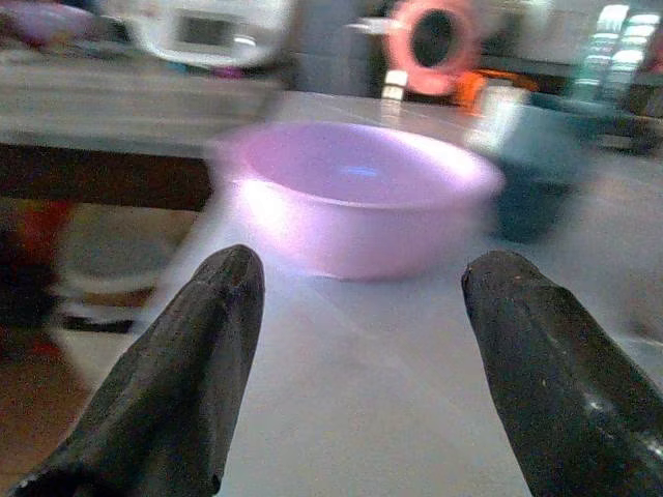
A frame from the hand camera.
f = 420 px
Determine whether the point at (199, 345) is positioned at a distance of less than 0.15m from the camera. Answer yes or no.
yes
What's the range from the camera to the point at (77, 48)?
82.5cm
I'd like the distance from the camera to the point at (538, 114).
25.6cm
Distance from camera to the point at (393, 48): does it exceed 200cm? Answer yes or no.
no
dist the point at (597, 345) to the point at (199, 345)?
6.0cm
